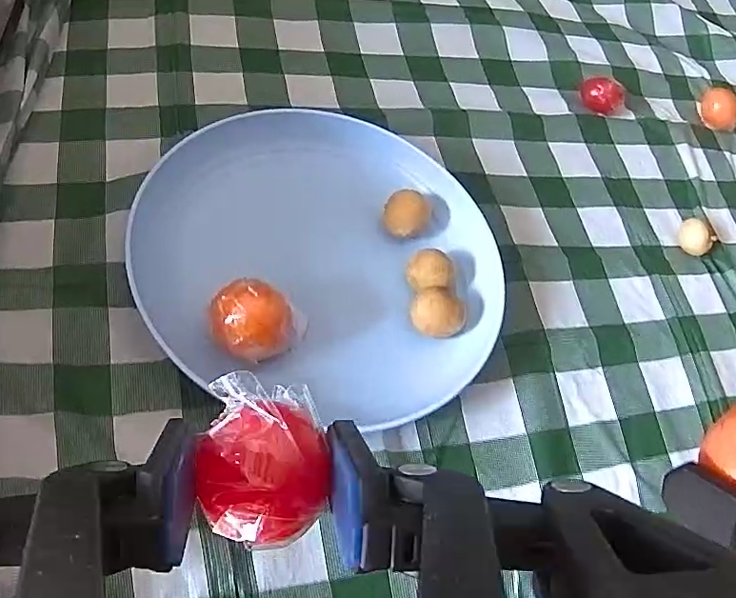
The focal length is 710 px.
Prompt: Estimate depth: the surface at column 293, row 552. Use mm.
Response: 299 millimeters.

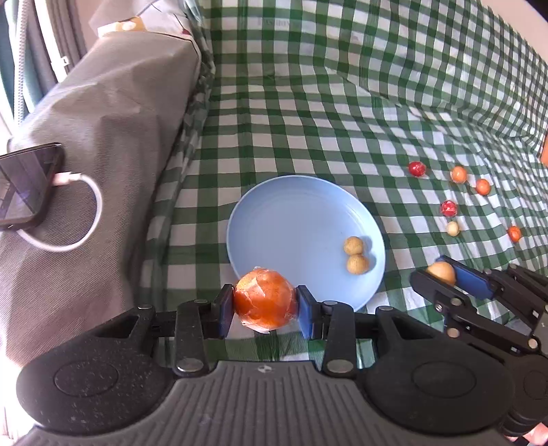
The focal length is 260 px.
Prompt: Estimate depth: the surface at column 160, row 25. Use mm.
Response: 346 millimeters.

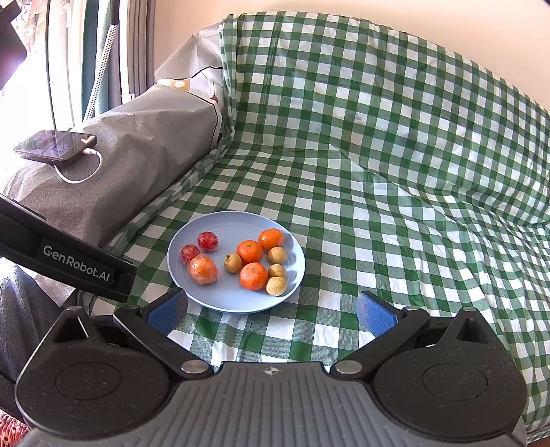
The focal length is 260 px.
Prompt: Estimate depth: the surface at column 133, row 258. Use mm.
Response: 346 millimeters.

